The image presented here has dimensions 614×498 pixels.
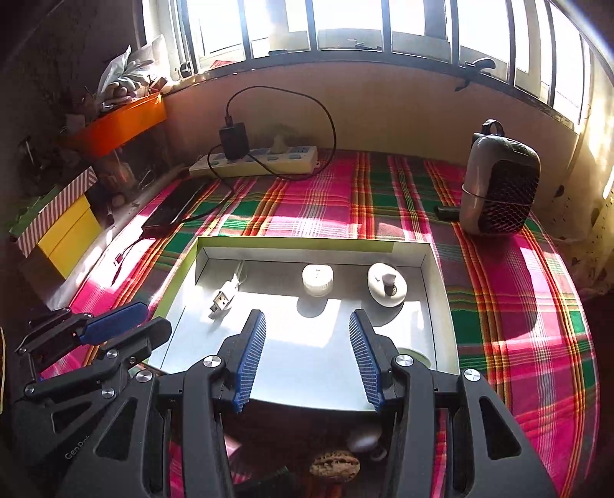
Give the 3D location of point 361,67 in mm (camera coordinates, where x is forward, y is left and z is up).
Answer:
(324, -105, 352)

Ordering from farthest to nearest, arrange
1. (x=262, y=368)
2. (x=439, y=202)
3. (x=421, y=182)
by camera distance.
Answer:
(x=421, y=182) > (x=439, y=202) > (x=262, y=368)

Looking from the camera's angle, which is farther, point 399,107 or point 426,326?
point 399,107

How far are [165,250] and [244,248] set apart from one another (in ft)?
0.446

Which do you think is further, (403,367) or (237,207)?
(237,207)

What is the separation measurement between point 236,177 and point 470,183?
1.252 ft

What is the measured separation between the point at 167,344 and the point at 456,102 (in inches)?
23.08

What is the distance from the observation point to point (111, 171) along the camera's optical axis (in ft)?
1.223

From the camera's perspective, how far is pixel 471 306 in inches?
7.36

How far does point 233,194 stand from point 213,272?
0.173m

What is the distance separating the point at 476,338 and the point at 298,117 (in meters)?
0.479

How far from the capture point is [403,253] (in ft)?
0.692

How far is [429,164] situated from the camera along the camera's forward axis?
402mm

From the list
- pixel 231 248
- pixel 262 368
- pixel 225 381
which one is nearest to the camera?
pixel 225 381

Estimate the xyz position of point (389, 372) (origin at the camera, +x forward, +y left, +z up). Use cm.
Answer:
(7.2, -3.0, -4.0)

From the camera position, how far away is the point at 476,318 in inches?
7.00

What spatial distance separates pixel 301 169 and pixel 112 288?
35.1 centimetres

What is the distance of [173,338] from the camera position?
0.191 meters

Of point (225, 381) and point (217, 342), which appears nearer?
point (225, 381)

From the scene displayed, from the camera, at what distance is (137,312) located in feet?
0.441

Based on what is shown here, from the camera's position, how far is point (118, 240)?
0.319 m

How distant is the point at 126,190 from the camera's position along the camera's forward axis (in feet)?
1.339

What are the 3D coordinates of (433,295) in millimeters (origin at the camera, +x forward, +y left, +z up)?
(186, -114, -34)
